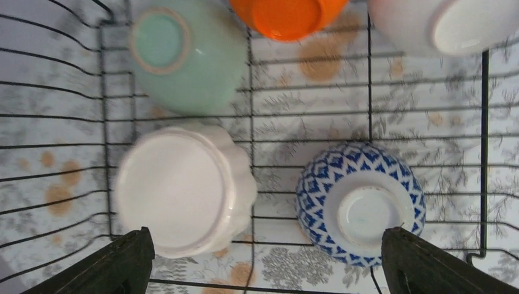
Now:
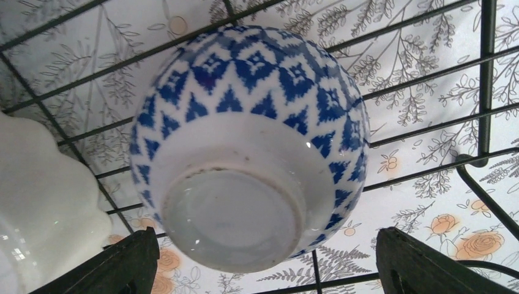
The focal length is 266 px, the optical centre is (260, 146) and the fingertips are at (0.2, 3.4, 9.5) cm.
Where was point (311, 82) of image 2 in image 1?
[410, 173]
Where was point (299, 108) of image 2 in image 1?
[406, 180]
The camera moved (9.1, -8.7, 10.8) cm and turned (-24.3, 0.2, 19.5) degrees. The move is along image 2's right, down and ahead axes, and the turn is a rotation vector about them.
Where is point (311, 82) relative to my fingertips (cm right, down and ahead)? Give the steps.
In image 1: (410, 173)
Lens distortion: small
Corrected for the turn = (410, 173) rotated by (24.3, -0.2, -19.5) degrees = (403, 1)
Disparity in x = 403 - 311 = 92 px
Pixels from centre = 403 - 260 = 143 px
Depth = (focal length × move right - pixels from centre × move ahead) / disparity = (266 × 9.1 - 143 × 10.8) / 92 = (2420.6 - 1544.4) / 92 = 876.2 / 92 = 9.5 cm
Right of the camera = (x - centre x) × depth / focal length = (311 - 260) × 9.5 / 266 = 1.8 cm
Down from the camera = (y - centre y) × depth / focal length = (82 - 146) × 9.5 / 266 = -2.3 cm
From the fingertips = (right, down, depth) - fingertips = (1.8, -2.3, 9.5) - (0.2, 3.4, 9.5) = (1.6, -5.7, 0.0) cm
If I closed now, would that point be between the fingertips? no
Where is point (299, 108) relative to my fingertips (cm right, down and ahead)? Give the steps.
In image 1: (406, 180)
Lens distortion: small
Corrected for the turn = (406, 180) rotated by (24.3, -0.2, -19.5) degrees = (399, 11)
Disparity in x = 399 - 299 = 100 px
Pixels from centre = 399 - 260 = 139 px
Depth = (focal length × move right - pixels from centre × move ahead) / disparity = (266 × 9.1 - 139 × 10.8) / 100 = (2420.6 - 1501.2) / 100 = 919.4 / 100 = 9.2 cm
Right of the camera = (x - centre x) × depth / focal length = (299 - 260) × 9.2 / 266 = 1.3 cm
Down from the camera = (y - centre y) × depth / focal length = (108 - 146) × 9.2 / 266 = -1.3 cm
From the fingertips = (right, down, depth) - fingertips = (1.3, -1.3, 9.2) - (0.2, 3.4, 9.5) = (1.1, -4.7, -0.3) cm
If I closed now, would that point be between the fingertips? no
